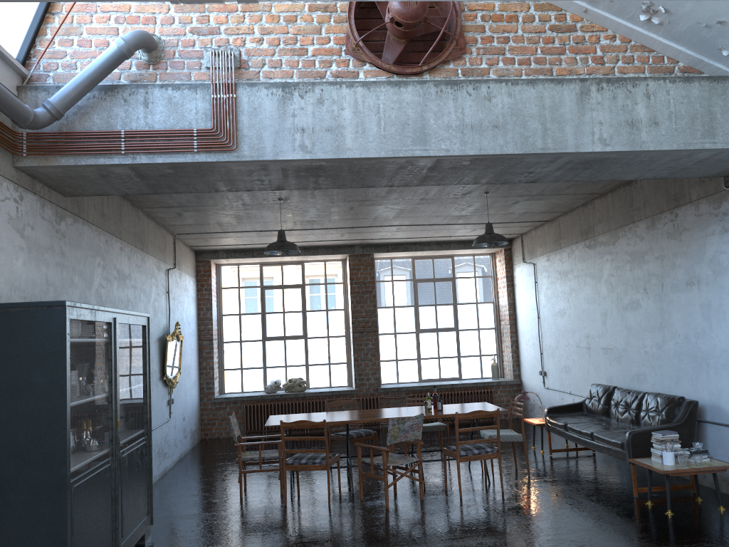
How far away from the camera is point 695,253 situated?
7360 mm

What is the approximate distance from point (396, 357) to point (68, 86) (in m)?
10.4

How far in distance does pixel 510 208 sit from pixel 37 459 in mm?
7948

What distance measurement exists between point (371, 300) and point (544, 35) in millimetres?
8490

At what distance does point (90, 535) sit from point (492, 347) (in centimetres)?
1093

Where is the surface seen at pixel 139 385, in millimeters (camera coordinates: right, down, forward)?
(-2279, 1138, 6407)

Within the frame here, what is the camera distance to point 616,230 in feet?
30.1

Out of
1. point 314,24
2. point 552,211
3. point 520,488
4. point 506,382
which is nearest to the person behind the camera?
point 314,24

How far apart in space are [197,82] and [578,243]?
23.8ft

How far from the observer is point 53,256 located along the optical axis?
578 cm

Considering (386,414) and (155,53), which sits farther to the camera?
(386,414)

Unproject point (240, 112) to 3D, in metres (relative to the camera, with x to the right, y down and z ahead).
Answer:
(-1.02, -1.33, 5.24)

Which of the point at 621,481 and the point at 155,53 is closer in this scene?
the point at 155,53

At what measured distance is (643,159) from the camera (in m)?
5.84

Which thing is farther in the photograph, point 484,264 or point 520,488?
point 484,264

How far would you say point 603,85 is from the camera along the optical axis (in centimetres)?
554

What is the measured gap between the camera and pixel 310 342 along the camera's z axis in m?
14.1

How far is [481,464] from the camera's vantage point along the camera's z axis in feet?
28.8

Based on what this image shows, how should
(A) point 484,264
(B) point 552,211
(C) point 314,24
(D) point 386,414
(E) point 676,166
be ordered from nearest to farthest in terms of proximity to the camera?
1. (C) point 314,24
2. (E) point 676,166
3. (D) point 386,414
4. (B) point 552,211
5. (A) point 484,264

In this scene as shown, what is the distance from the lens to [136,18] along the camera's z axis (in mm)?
5348

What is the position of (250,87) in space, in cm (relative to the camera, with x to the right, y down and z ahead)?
(-95, -155, 527)

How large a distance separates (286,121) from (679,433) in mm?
5523

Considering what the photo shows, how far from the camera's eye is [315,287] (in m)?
14.3
